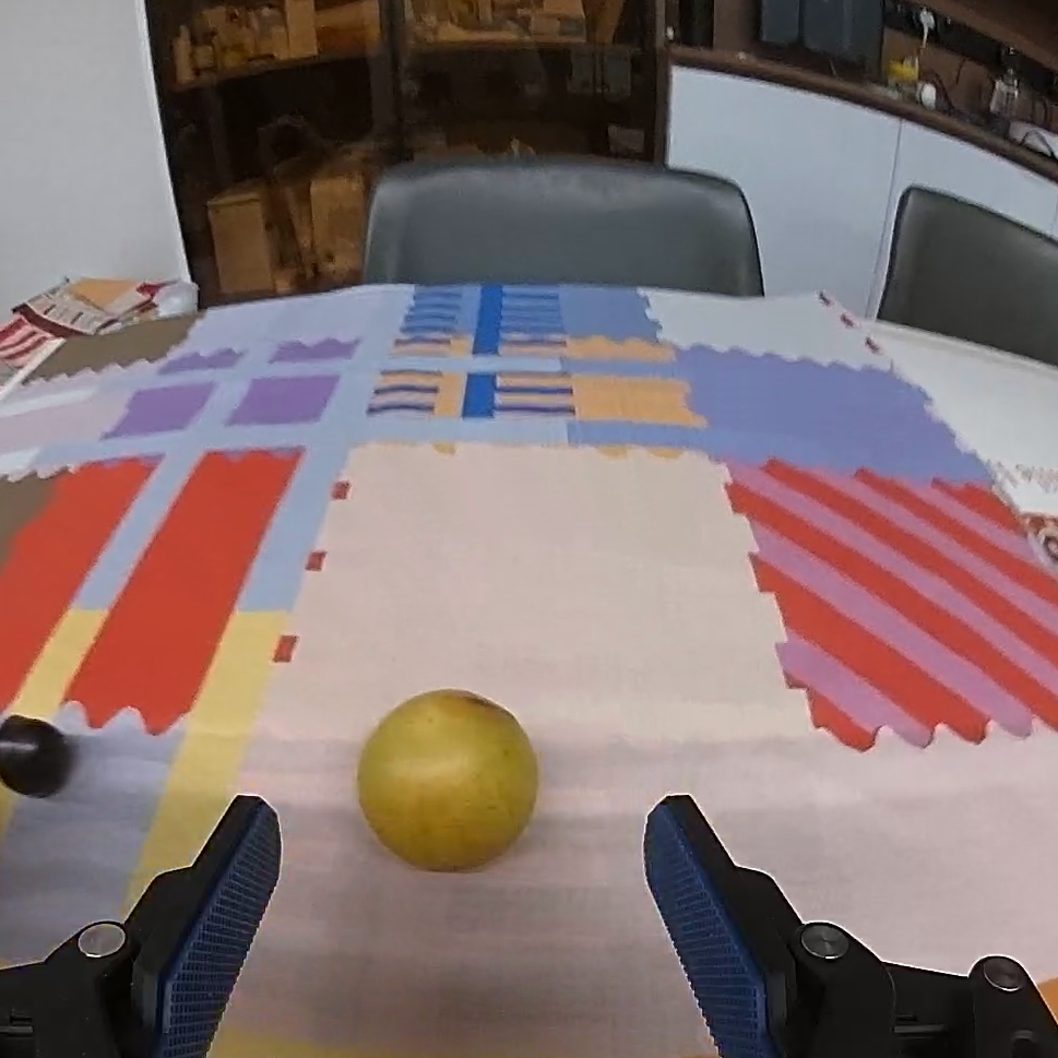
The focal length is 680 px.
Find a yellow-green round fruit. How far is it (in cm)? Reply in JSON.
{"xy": [449, 767], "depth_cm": 16.0}
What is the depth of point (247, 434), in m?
0.360
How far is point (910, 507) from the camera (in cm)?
29.7
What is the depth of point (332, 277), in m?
1.154
